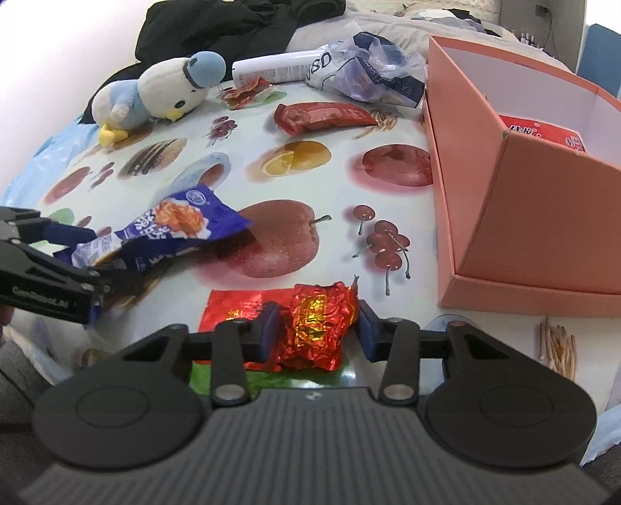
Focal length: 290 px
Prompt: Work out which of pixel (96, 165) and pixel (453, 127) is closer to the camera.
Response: Pixel (453, 127) is closer to the camera.

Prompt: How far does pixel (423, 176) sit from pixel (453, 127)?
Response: Around 93 mm, point to point.

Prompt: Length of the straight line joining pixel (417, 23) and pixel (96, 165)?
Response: About 918 mm.

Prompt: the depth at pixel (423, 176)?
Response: Somewhere near 267 mm.

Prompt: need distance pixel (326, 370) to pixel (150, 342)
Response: roughly 79 mm

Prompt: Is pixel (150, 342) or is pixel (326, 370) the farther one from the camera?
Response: Pixel (326, 370) is deeper.

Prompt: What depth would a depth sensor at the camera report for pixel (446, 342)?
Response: That's 81 mm.

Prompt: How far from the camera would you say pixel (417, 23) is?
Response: I'd say 656 mm.

